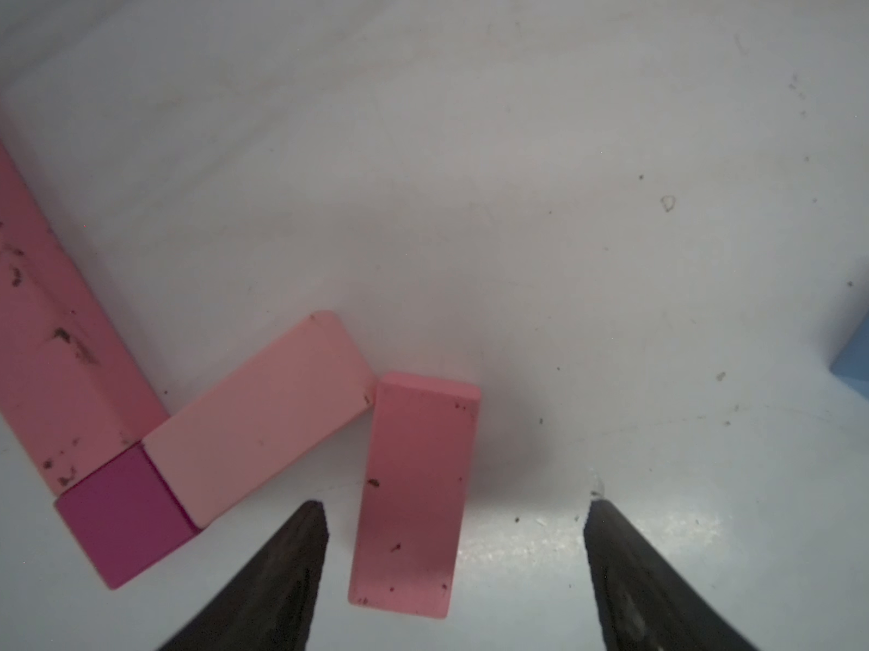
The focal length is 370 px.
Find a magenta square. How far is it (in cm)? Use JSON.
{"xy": [127, 513], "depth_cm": 10.2}
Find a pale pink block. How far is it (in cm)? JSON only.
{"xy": [263, 416], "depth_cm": 10.1}
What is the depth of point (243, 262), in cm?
11.3
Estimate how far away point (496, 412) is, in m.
0.11
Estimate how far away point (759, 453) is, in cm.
11.3
